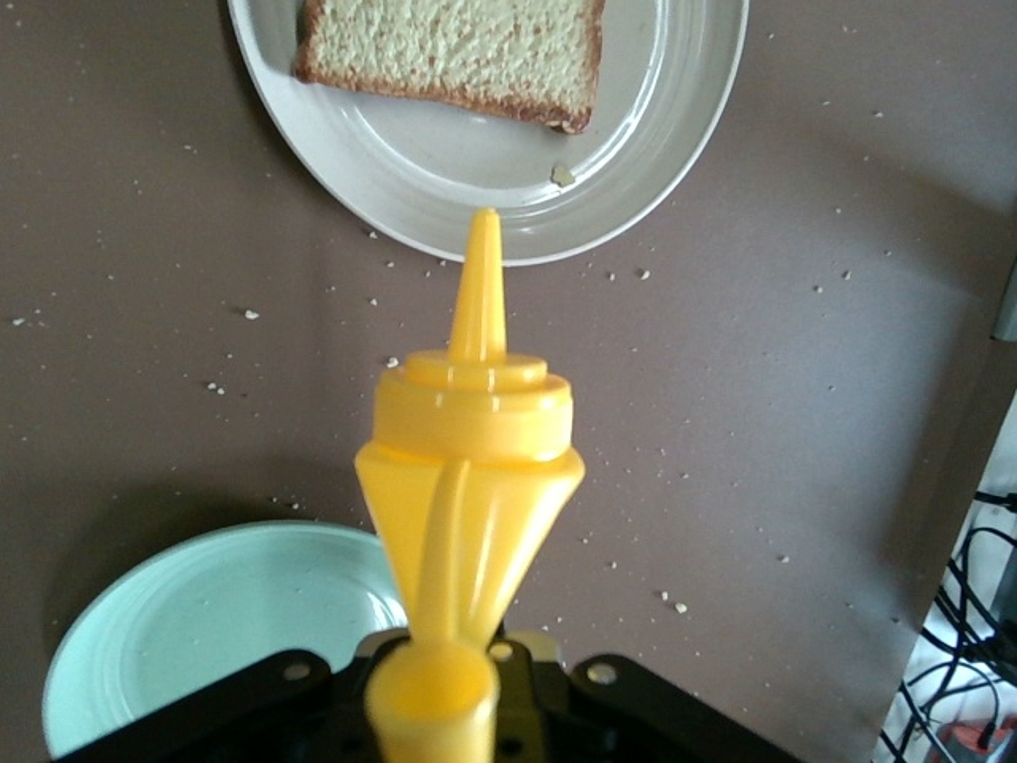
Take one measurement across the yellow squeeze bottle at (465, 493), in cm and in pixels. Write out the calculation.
Actual size ≈ 3.9 cm
Endpoints: (356, 459), (551, 521)
Size in the image = √((551 − 356)² + (521 − 459)²) = 205 px
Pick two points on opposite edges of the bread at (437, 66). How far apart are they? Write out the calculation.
Actual size ≈ 11.5 cm
Endpoints: (294, 66), (598, 66)
Size in the image = 598 − 294 = 304 px
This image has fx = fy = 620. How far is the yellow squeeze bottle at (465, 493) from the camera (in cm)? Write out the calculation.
Distance from the camera = focal length × actual size / size in the image = 620 × 3.9 / 205 = 11.8 cm
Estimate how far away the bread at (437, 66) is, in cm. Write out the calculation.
Distance from the camera = focal length × actual size / size in the image = 620 × 11.5 / 304 = 23.5 cm
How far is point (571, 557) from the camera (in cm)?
35.3
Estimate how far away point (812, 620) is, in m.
0.431
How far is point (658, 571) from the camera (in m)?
0.375
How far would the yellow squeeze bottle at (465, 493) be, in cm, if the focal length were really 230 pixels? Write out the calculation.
Distance from the camera = focal length × actual size / size in the image = 230 × 3.9 / 205 = 4.4 cm
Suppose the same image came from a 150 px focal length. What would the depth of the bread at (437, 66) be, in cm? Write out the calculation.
Distance from the camera = focal length × actual size / size in the image = 150 × 11.5 / 304 = 5.7 cm
